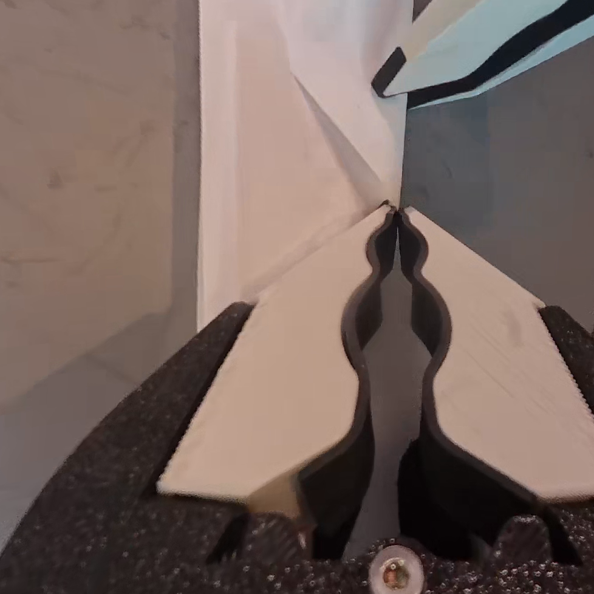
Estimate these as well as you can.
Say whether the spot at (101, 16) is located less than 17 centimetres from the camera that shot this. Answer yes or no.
yes
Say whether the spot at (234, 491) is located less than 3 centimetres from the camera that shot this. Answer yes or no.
no
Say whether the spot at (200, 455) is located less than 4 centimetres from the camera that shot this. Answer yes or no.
no
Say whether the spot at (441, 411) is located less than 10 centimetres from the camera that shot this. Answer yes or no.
yes
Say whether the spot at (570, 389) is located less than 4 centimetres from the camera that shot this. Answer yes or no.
no
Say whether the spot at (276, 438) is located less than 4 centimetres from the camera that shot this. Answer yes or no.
no
